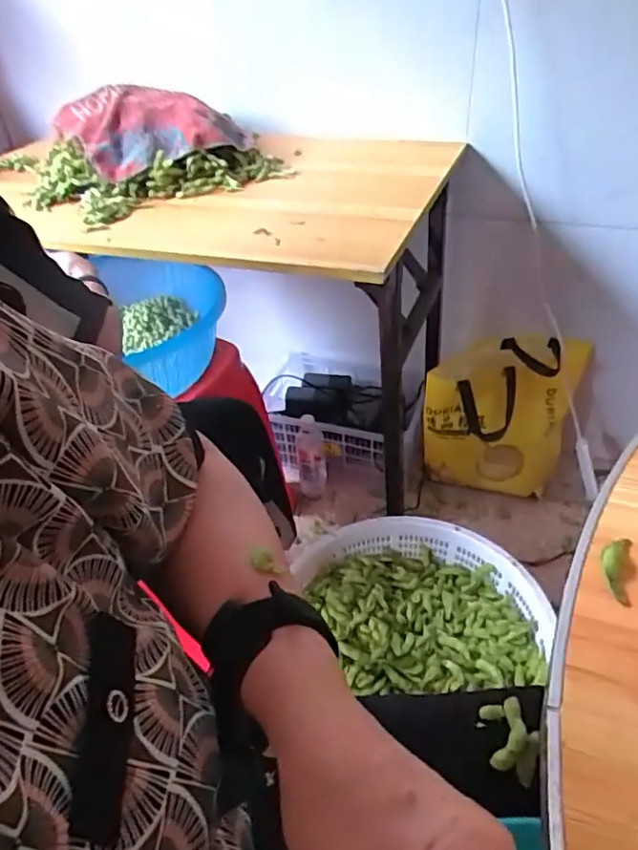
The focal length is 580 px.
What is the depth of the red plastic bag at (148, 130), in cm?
99.8
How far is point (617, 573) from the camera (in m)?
0.369
